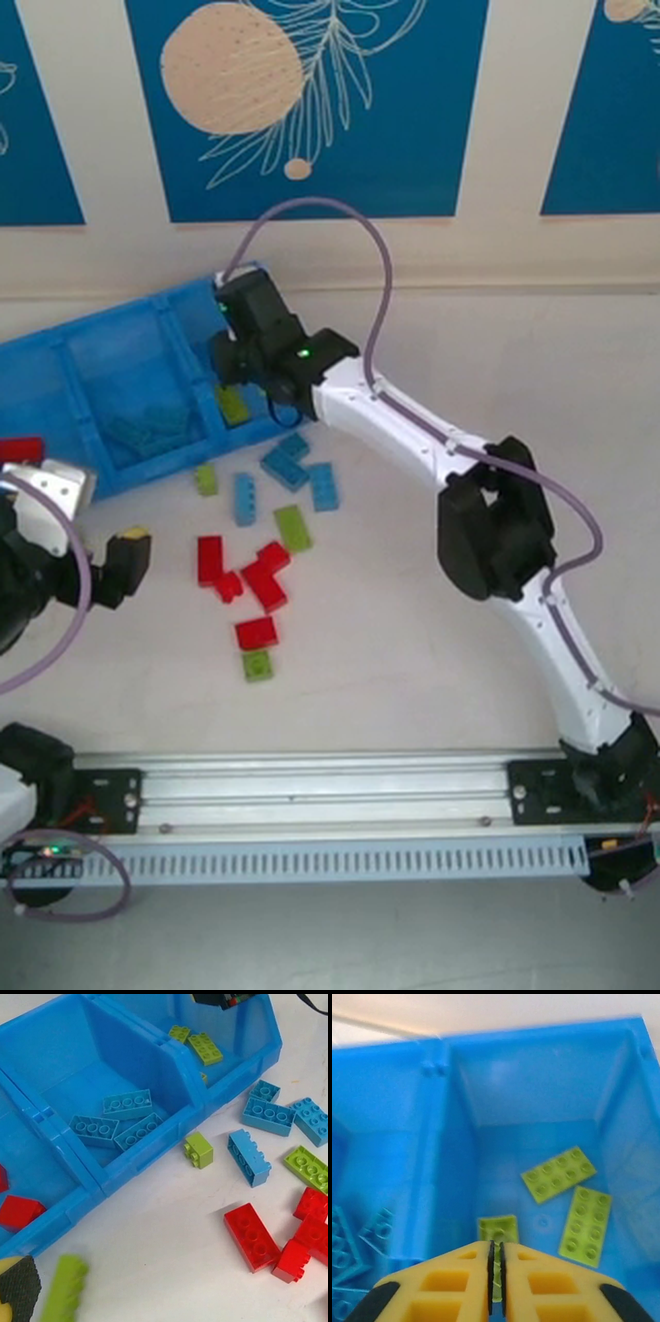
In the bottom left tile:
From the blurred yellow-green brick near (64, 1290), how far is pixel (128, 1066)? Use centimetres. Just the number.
29.2
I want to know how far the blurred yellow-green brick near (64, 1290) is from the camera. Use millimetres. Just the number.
317
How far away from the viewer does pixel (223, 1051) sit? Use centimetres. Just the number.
49.7
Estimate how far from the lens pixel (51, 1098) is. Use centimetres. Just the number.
47.7
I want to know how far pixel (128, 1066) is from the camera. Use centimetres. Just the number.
45.1
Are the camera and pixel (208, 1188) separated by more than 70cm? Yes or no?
No.
